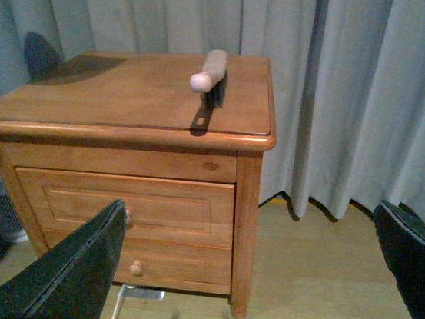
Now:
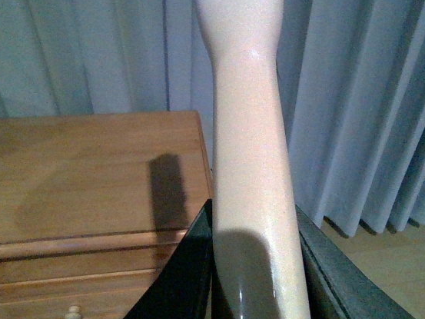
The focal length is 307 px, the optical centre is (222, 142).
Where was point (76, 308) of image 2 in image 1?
[128, 212]
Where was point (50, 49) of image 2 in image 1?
out of view
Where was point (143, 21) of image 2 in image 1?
out of view
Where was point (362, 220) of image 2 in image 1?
out of view
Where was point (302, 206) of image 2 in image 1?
[376, 184]
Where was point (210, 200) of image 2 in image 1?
on the gripper
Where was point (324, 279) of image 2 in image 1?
on the gripper
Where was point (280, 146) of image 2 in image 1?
moved
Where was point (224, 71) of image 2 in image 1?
moved
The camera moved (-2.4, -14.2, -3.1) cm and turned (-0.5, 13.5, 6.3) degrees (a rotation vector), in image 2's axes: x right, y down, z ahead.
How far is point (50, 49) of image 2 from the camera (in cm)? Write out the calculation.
Same point in image 1: out of view, so can't triangulate
Depth ≈ 69.4 cm
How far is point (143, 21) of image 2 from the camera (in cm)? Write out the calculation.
Same point in image 1: out of view, so can't triangulate
Depth ≈ 69.4 cm
